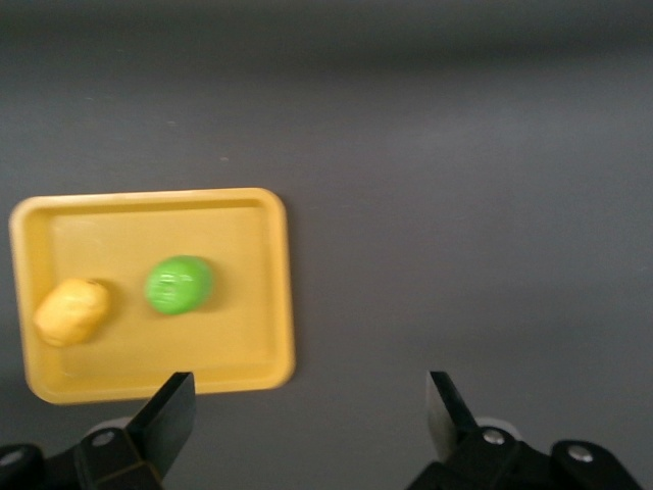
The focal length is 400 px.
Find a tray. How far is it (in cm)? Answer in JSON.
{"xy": [107, 239], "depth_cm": 52.1}
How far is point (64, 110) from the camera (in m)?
0.506
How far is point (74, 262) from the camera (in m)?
0.520
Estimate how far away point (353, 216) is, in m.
0.545
